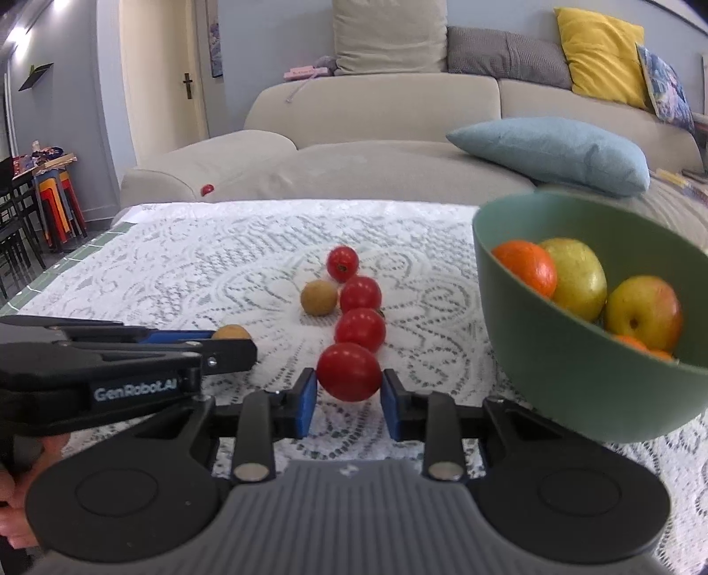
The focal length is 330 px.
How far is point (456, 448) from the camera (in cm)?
6.5
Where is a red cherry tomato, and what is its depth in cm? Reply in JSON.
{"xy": [348, 370], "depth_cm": 13.5}
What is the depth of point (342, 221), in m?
0.408
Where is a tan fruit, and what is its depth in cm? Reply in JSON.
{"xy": [318, 298], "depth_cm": 23.6}
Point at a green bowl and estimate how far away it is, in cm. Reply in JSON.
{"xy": [606, 390], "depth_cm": 9.4}
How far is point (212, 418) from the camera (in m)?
0.082
